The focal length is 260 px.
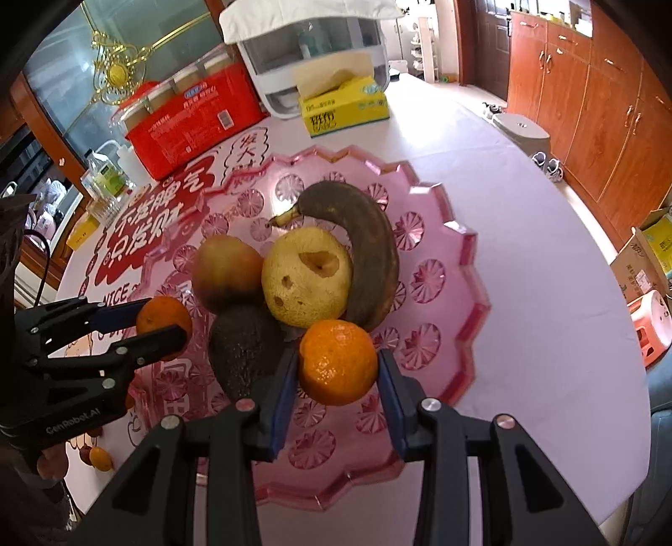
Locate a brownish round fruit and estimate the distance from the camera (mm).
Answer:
[227, 272], 168 mm

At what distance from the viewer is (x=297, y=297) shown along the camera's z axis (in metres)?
0.15

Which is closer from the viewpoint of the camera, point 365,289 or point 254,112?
point 365,289

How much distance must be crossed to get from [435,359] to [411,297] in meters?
0.05

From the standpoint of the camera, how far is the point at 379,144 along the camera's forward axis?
310 millimetres

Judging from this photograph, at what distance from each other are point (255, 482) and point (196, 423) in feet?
0.21

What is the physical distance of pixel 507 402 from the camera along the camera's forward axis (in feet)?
0.47

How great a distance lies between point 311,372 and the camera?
0.333 ft

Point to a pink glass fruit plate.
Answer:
(462, 261)

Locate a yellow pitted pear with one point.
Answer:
[303, 276]

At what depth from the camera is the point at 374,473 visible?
88mm

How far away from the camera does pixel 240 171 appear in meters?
0.23

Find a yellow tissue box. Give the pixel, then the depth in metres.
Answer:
(343, 107), 0.312 metres

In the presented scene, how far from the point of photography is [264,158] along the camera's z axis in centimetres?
35.9

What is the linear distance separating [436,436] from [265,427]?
52mm

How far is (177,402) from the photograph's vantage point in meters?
0.20

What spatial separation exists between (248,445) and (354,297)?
116 mm

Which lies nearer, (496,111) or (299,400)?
(299,400)

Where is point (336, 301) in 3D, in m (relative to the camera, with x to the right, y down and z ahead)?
(0.000, 0.008, 0.163)

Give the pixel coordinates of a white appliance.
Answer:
[310, 50]

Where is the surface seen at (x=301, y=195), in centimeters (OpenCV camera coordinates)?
(-3.1, -8.2, 21.2)

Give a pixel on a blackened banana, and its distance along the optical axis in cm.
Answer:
(368,253), 16.5 cm

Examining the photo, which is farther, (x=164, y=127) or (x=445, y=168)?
(x=164, y=127)
